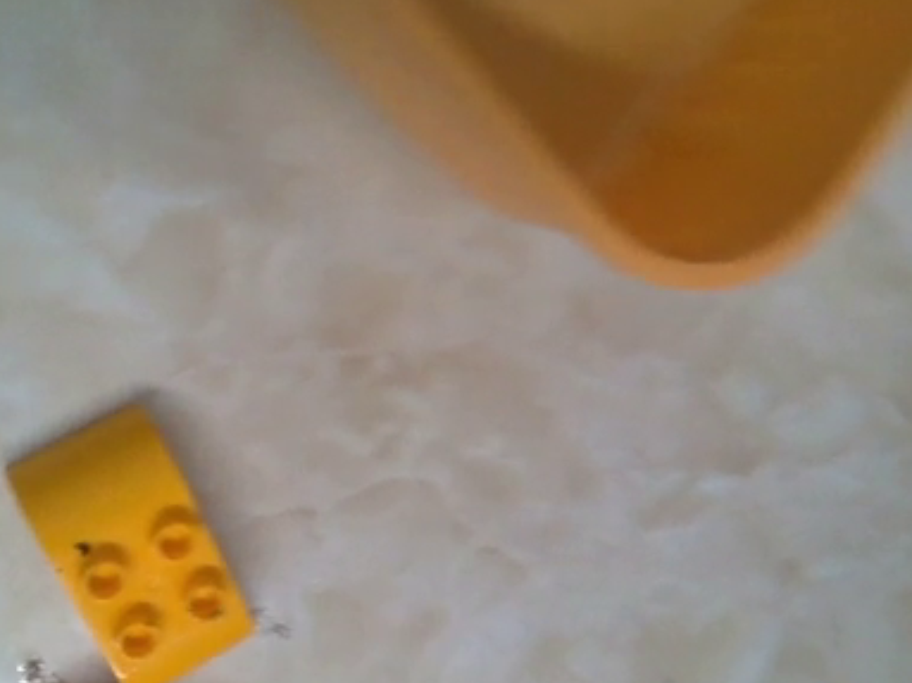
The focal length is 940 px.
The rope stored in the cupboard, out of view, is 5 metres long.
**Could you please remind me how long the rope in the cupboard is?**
The rope is 5 metres long.

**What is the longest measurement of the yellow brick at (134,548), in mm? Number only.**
60

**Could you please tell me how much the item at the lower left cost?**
Sorry, I can't tell its price.

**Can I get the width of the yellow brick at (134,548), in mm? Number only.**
31

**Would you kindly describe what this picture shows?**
A yellow toy brick lies on a pale, marbled surface, with part of an orange container in view at the top.

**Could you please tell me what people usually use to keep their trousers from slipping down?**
A belt

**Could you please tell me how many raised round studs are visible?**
Four studs

